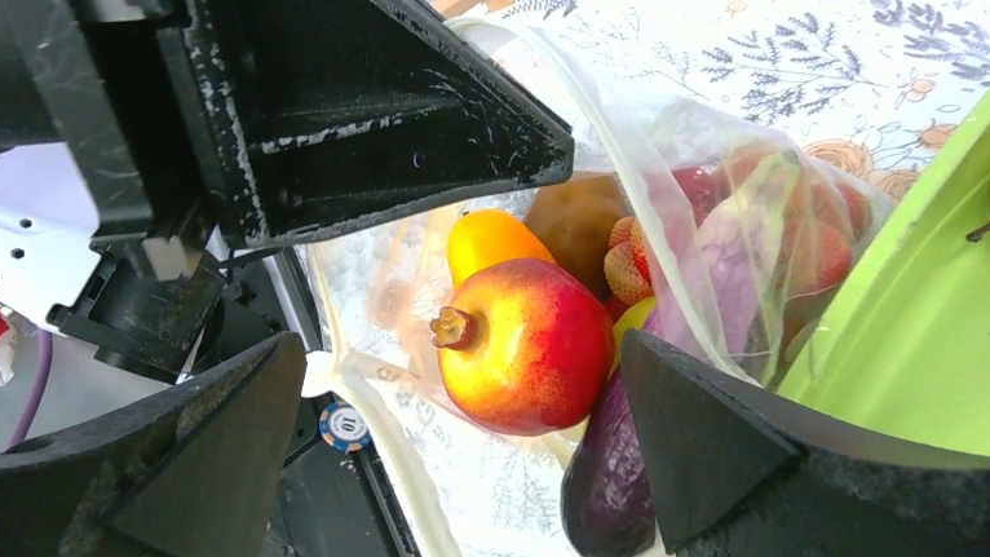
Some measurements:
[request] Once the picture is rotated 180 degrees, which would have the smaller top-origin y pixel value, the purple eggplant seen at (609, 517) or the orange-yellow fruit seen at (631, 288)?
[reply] the purple eggplant
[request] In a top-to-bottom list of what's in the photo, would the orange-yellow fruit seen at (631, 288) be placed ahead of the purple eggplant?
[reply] yes
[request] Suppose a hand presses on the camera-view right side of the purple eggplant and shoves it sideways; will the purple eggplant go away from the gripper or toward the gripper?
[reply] toward the gripper
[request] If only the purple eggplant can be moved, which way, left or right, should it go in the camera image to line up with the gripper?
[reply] left
